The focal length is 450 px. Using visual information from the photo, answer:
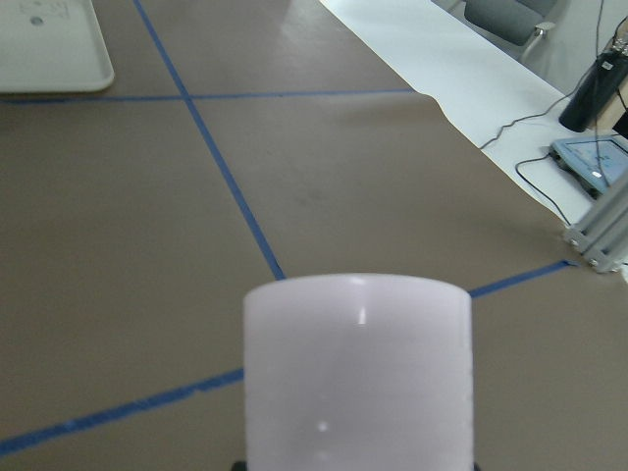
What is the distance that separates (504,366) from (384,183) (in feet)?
0.85

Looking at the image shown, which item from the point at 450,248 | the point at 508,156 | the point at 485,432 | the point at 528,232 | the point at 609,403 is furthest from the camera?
the point at 508,156

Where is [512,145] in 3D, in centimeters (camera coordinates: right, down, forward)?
(42.0, -18.8, 96.4)

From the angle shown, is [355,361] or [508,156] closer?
[355,361]

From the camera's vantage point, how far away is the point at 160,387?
32.6 centimetres

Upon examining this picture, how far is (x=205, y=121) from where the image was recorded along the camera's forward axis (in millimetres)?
573

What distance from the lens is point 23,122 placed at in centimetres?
48.9

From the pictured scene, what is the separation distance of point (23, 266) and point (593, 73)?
1.15m

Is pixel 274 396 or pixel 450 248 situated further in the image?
pixel 450 248

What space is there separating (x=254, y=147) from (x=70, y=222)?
229 mm

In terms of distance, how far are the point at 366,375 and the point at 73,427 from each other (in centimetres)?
27.2

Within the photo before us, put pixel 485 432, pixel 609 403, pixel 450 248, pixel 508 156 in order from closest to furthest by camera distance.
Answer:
pixel 485 432, pixel 609 403, pixel 450 248, pixel 508 156

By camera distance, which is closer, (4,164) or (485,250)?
(4,164)

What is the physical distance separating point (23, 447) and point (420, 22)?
4.813 ft

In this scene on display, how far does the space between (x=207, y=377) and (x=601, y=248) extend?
46.6 cm

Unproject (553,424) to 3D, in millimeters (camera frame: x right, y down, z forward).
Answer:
(202, 162, 384)

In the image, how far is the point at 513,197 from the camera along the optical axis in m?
0.62

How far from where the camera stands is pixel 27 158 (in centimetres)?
45.3

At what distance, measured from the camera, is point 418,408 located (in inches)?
4.07

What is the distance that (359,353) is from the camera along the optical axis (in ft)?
0.34

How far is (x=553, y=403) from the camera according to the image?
15.67 inches

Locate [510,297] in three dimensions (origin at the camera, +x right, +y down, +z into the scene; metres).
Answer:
(0.207, 0.068, 0.479)

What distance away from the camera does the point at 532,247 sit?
549mm
